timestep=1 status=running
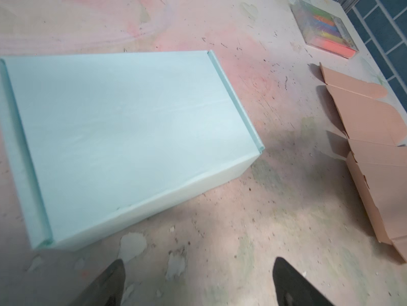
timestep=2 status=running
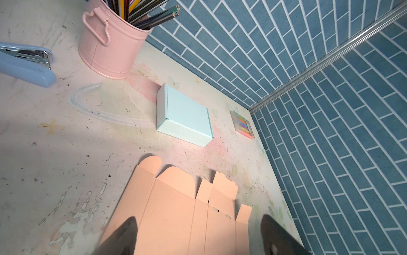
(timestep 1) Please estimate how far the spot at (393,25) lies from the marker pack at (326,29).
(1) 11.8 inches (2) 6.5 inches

1

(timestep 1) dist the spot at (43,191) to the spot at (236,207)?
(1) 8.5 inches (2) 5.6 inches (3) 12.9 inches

2

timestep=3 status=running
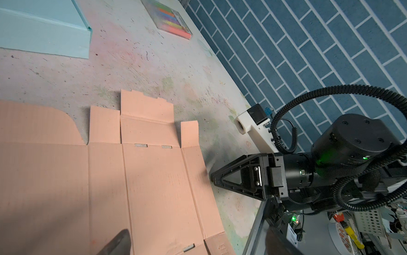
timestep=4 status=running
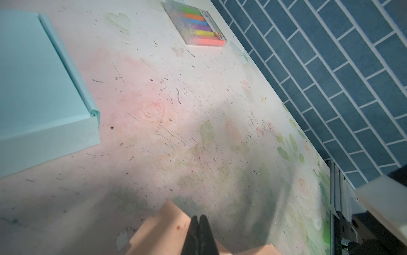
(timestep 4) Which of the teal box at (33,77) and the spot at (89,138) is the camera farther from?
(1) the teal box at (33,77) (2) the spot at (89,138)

2

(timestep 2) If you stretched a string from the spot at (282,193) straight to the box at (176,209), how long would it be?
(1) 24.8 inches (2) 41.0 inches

1

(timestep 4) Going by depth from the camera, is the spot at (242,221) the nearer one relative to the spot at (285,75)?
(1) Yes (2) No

1

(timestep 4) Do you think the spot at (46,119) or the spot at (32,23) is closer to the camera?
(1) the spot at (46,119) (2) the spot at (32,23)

1

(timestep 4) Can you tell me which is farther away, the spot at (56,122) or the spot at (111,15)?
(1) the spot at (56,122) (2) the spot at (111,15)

2

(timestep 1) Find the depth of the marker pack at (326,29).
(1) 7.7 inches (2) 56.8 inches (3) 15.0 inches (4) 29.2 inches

3

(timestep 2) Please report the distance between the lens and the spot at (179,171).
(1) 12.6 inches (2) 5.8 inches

1

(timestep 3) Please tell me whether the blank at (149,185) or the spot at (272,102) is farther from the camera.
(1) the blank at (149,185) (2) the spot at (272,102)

2

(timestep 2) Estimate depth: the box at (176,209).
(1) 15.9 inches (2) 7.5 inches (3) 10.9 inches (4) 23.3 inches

3

